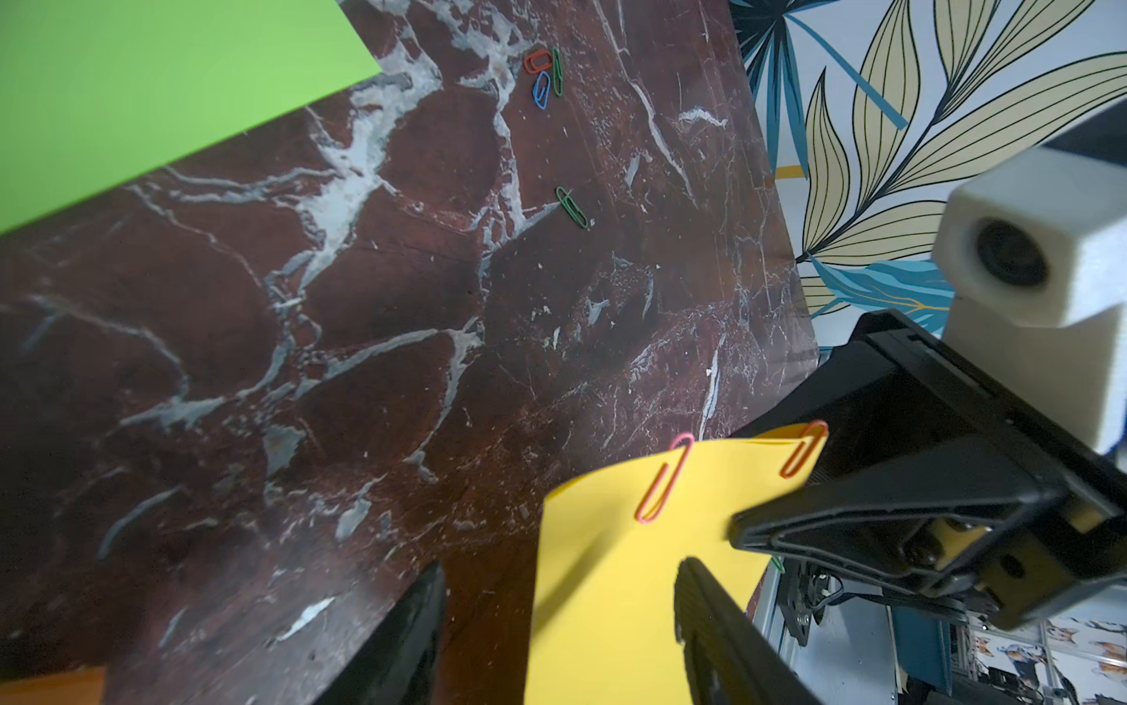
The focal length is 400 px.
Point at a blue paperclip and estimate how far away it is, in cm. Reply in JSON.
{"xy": [537, 91], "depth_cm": 22.2}
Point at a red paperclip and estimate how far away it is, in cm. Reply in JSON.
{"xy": [823, 429], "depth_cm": 13.3}
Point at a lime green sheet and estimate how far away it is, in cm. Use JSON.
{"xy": [131, 81], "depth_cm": 10.6}
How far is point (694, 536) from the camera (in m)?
0.12
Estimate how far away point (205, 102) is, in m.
0.12
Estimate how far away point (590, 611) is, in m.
0.12
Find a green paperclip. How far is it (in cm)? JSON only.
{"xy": [581, 218], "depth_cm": 23.7}
